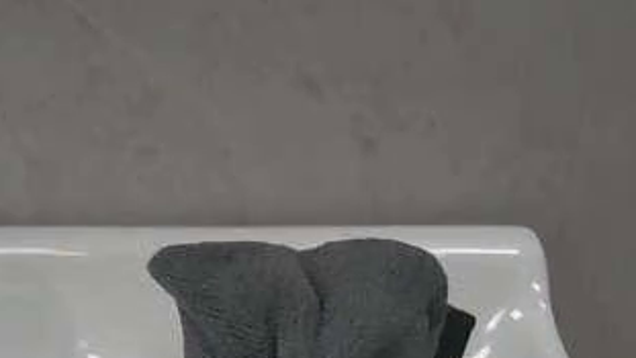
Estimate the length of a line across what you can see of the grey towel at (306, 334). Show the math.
Real size ≈ 6.7 cm
Opposite edges: (184, 337), (437, 331)
Apparent size = sqrt((437 - 184)^2 + (337 - 331)^2) = 253 px
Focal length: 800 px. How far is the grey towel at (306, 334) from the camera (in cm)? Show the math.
Distance from the camera = focal length * real size / apparent size = 800 * 6.7 / 253 = 21.2 cm
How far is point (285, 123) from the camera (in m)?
0.35
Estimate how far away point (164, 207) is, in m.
0.37
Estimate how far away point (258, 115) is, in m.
0.35
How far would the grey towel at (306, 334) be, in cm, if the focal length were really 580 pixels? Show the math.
Distance from the camera = focal length * real size / apparent size = 580 * 6.7 / 253 = 15.4 cm
